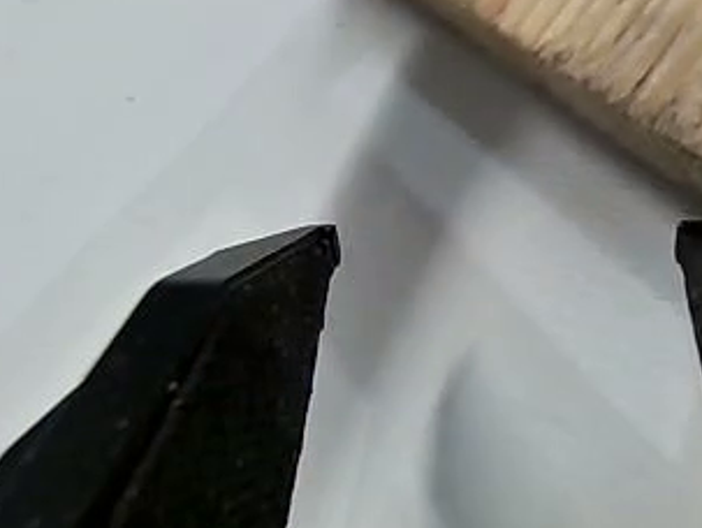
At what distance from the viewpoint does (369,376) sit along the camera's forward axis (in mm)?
125

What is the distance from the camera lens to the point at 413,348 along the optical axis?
0.398 ft

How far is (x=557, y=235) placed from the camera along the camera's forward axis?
0.108 m

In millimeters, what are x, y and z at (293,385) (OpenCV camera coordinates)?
(-7, 15, 90)

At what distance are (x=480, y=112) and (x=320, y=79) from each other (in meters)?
0.046

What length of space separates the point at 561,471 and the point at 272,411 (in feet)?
0.141

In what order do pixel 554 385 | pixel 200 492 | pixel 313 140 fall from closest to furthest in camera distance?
pixel 200 492 → pixel 554 385 → pixel 313 140

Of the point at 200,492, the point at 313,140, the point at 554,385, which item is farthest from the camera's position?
the point at 313,140

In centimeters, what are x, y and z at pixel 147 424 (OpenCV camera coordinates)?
(-1.6, 1.3, 6.2)

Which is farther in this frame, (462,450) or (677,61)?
(462,450)

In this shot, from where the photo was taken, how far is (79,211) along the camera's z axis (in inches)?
7.67

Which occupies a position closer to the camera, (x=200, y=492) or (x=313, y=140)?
(x=200, y=492)

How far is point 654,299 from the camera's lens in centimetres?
9.5

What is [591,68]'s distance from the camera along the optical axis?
8.7cm

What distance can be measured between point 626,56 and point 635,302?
3.6 cm

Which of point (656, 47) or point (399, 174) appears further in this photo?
point (399, 174)

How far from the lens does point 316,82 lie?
0.516 ft

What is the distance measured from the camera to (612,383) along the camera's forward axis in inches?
3.80

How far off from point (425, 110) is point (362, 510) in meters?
0.072

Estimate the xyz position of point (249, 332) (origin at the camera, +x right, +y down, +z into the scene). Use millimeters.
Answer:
(-10, 7, 76)

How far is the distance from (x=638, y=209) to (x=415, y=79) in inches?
2.24

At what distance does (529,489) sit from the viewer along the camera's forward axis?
0.101 meters

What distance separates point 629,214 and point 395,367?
0.156 feet
